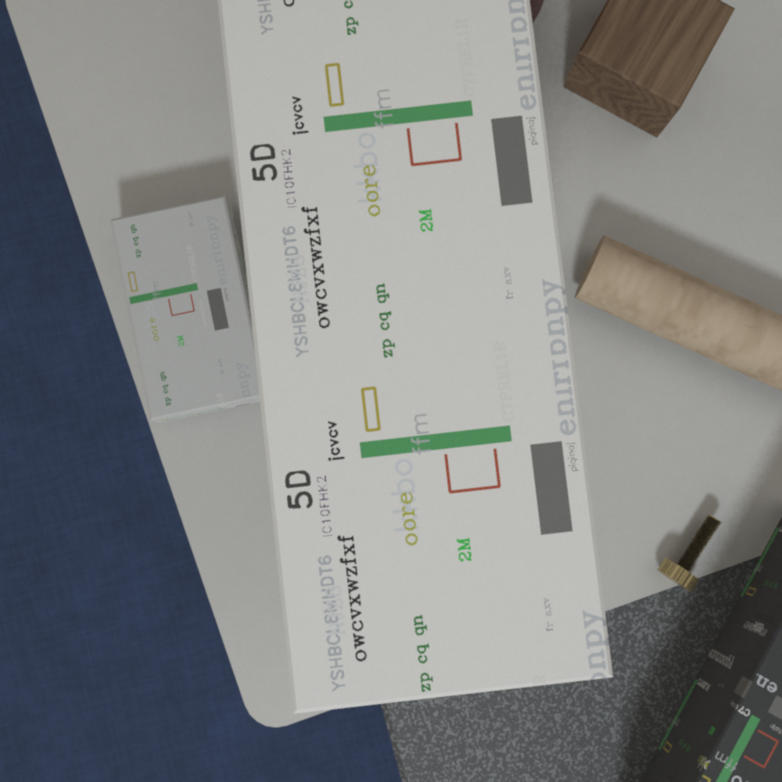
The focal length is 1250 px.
Could you check which is nearer to the camera, the box @ column 412, row 349 or the bolt @ column 690, row 556? Reply in plain English.
=> Of the bolt @ column 690, row 556 and the box @ column 412, row 349, the one nearer the lens is the box.
Distance from the spot at pixel column 711, row 224 to the spot at pixel column 321, row 318? Reply in plain English.
=> The distance from the spot at pixel column 321, row 318 to the spot at pixel column 711, row 224 is 10.4 in.
How far does the spot at pixel column 733, row 360 lie from the point of view of this shot? Reply in plain English.
=> The estimated depth of the spot at pixel column 733, row 360 from the camera is 17.3 in.
Camera-to-block @ column 647, row 57 range? Reply in plain English.
=> From the lens, the block @ column 647, row 57 is about 16.7 in away.
The spot at pixel column 321, row 318 or the spot at pixel column 44, row 15: which one is farther away from the camera? Reply in plain English.
=> Of the pair the spot at pixel column 321, row 318 and the spot at pixel column 44, row 15, the one farther out is the spot at pixel column 44, row 15.
Tell me the distance between the box @ column 412, row 349 and the bolt @ column 690, row 556. Reply in plain English.
=> The vector from the box @ column 412, row 349 to the bolt @ column 690, row 556 has a length of 9.5 in.
Looking at this photo, what's the depth of the spot at pixel column 214, row 90? Reply in plain English.
=> The z-distance from the camera to the spot at pixel column 214, row 90 is 18.3 in.
Could you estimate how far the spot at pixel column 227, row 209 is from the camera? Reply in plain English.
=> The z-distance from the camera to the spot at pixel column 227, row 209 is 17.4 in.
